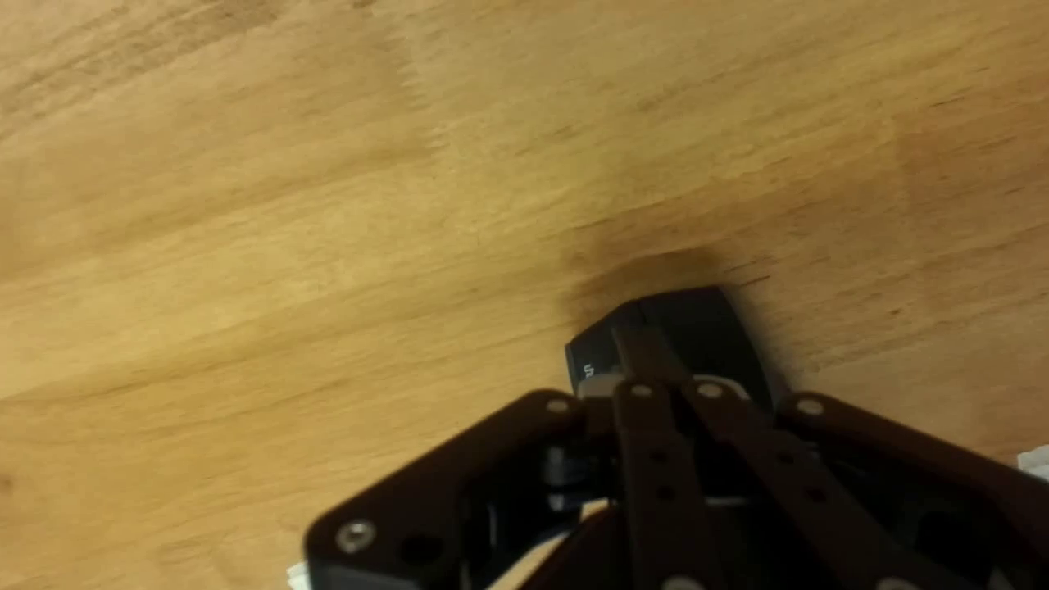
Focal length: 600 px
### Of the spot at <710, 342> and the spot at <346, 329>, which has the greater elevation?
spot at <710, 342>

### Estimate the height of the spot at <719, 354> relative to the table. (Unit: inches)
1.1

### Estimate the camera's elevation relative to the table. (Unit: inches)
7.4

